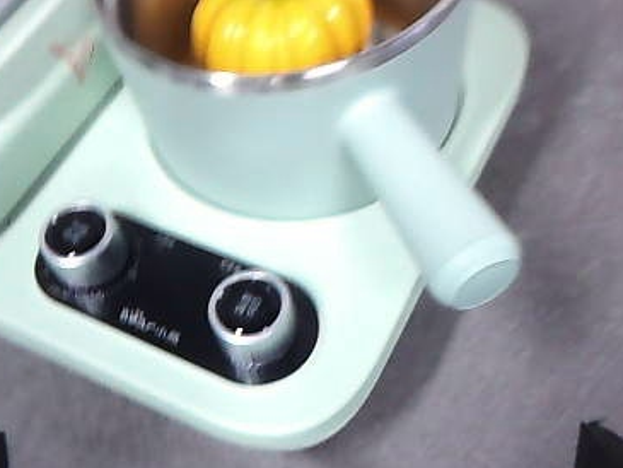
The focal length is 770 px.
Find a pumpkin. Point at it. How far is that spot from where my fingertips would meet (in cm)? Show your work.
Where the fingertips would meet: pixel (296, 452), depth ≈ 12.3 cm
Pumpkin: pixel (280, 9), depth ≈ 33.3 cm
Forward = object depth − fingertip depth = 33.3 − 12.3 = 21.0 cm
Right of the fingertips ≈ -0.5 cm
Down from the fingertips ≈ -14.1 cm
Distance = √(forward² + right² + down²) = √(21.0² + (-0.5)² + (-14.1)²) = 25.3 cm
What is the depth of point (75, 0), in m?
0.367
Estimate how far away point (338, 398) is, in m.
0.295
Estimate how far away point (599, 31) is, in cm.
45.3
